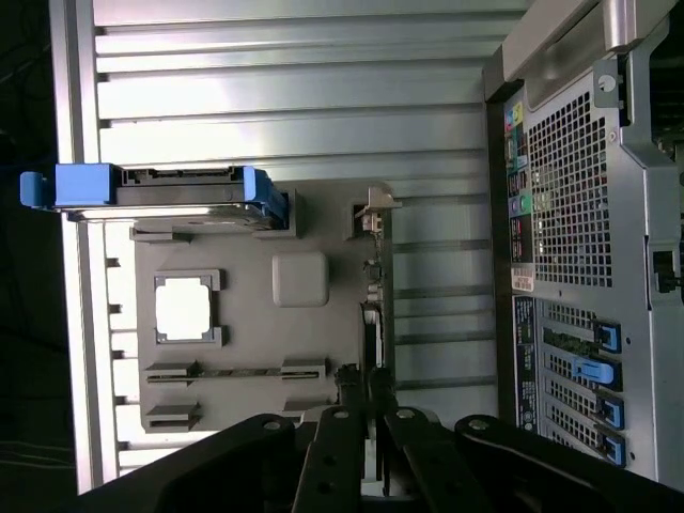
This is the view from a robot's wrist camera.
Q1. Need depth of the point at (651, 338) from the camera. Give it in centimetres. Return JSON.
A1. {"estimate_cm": 19.7}

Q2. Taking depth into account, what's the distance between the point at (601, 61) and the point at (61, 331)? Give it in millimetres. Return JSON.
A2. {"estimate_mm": 1399}

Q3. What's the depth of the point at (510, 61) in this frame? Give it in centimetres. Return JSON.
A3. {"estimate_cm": 29.7}

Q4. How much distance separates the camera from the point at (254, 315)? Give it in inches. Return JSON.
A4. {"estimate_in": 14.0}

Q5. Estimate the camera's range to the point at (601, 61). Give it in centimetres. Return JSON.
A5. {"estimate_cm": 21.0}

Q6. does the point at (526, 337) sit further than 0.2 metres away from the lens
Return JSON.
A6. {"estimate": true}

